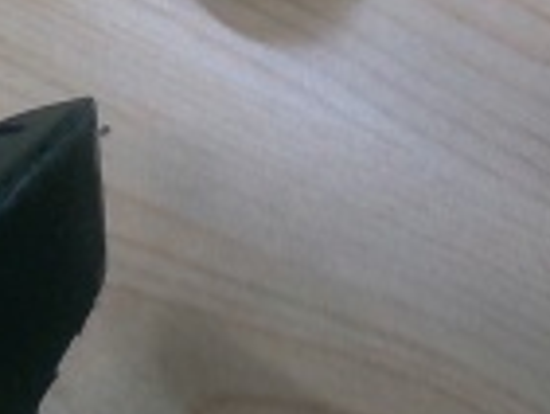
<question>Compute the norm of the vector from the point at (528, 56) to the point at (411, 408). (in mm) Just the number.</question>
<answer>53</answer>
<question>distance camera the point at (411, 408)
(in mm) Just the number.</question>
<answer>106</answer>
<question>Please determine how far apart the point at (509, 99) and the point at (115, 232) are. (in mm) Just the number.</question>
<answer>59</answer>
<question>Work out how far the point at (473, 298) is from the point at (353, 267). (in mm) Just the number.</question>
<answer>16</answer>
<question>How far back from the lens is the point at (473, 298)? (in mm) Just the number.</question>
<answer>110</answer>
